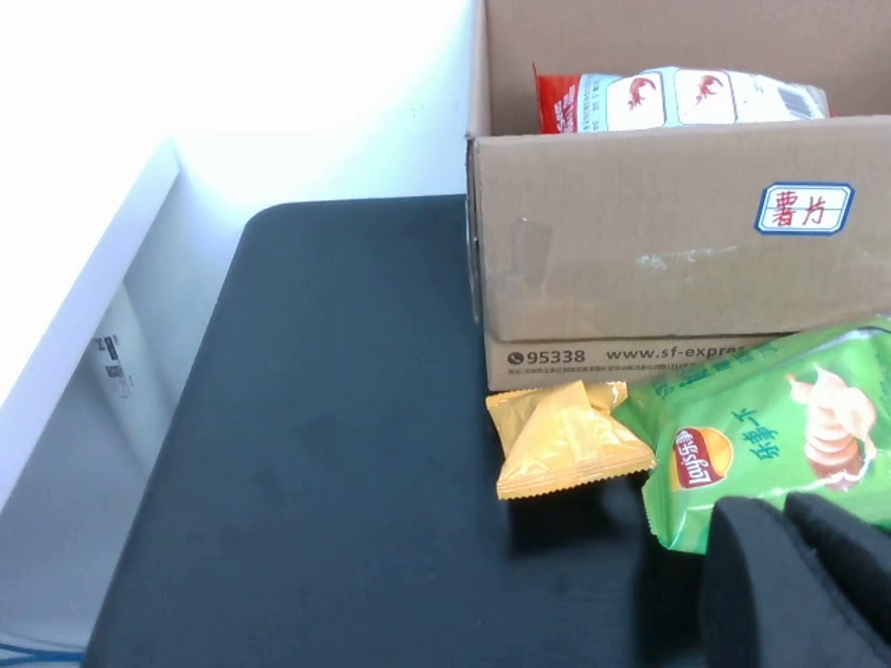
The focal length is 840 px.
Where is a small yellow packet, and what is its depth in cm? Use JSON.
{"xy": [565, 441], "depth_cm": 38.6}
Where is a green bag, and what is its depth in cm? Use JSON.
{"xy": [780, 446], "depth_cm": 33.4}
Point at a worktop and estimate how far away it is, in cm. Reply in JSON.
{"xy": [334, 459], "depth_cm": 41.7}
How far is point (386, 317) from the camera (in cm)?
50.4
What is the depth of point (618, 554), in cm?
36.5
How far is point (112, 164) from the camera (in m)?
0.563
